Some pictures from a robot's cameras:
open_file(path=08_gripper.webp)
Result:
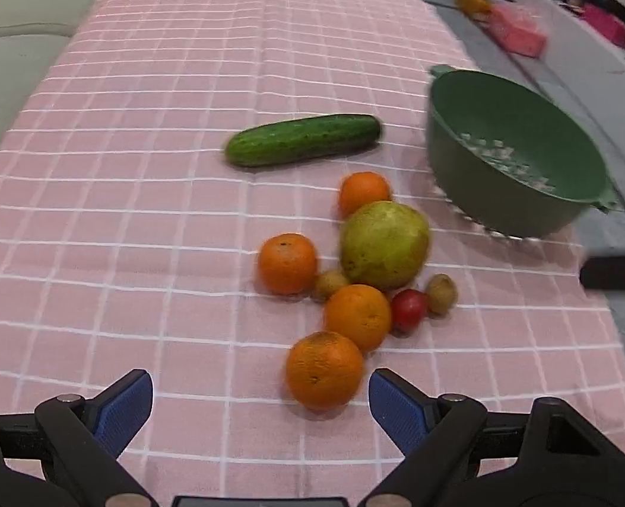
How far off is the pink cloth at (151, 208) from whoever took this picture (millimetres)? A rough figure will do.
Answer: 353 millimetres.
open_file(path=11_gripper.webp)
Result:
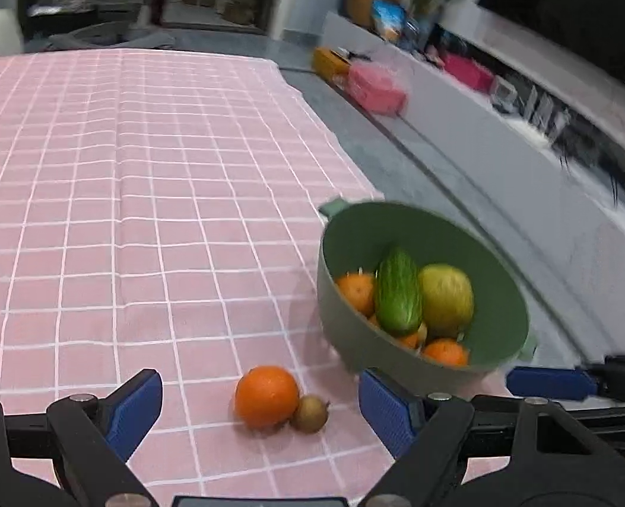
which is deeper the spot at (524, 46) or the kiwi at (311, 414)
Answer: The spot at (524, 46).
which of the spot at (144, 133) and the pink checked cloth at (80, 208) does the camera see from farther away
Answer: The spot at (144, 133).
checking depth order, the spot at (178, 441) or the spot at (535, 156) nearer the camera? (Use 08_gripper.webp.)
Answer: The spot at (178, 441).
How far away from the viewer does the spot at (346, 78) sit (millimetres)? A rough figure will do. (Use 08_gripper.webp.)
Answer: 534 millimetres.
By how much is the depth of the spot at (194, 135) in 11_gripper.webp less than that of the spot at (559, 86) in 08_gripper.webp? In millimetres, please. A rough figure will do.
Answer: 1108 millimetres.
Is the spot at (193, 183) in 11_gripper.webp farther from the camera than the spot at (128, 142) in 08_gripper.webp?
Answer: Yes.
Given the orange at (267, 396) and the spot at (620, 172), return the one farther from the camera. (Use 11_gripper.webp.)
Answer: The spot at (620, 172).
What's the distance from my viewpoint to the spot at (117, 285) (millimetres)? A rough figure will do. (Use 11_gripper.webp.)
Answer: 355 millimetres.
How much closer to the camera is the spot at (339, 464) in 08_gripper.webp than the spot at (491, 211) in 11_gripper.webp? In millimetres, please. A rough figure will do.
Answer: 1389 millimetres.
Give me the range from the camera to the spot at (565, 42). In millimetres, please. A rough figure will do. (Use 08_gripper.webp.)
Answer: 1660 millimetres.
